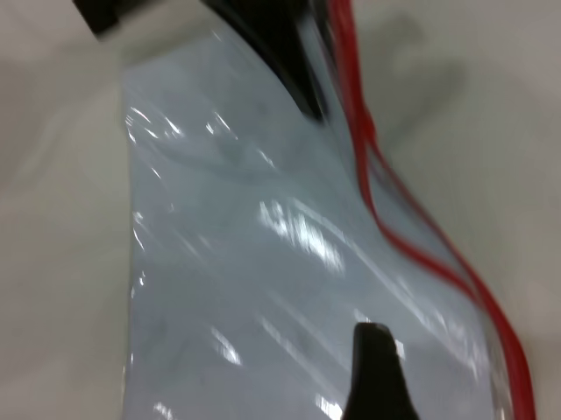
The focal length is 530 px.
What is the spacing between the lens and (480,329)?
29.4 cm

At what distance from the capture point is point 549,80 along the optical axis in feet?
1.05

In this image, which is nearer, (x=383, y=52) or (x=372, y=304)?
(x=372, y=304)

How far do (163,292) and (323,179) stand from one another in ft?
0.41

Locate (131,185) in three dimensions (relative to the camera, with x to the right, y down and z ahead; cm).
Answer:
(-10.0, -2.1, 37.1)

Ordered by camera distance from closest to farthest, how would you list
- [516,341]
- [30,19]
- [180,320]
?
[516,341], [180,320], [30,19]

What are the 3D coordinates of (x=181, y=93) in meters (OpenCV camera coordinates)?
(-0.067, -0.087, 0.380)

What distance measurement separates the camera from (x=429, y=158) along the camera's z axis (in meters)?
0.33

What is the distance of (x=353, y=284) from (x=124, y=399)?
15.8 centimetres

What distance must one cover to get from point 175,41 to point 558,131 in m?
0.26

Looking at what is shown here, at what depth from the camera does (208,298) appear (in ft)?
1.10

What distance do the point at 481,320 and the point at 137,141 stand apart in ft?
0.83

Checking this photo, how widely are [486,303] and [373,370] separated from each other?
219mm

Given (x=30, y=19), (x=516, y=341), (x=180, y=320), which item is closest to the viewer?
(x=516, y=341)

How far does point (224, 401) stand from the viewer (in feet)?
1.04

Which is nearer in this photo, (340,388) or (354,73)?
(340,388)

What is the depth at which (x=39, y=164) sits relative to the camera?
15.52 inches

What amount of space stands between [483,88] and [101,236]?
266 millimetres

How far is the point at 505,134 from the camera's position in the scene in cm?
31.8

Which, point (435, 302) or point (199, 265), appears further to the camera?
point (199, 265)

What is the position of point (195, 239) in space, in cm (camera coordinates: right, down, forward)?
(-5.3, 1.6, 34.9)

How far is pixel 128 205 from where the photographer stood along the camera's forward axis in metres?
0.37

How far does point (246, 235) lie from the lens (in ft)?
1.12
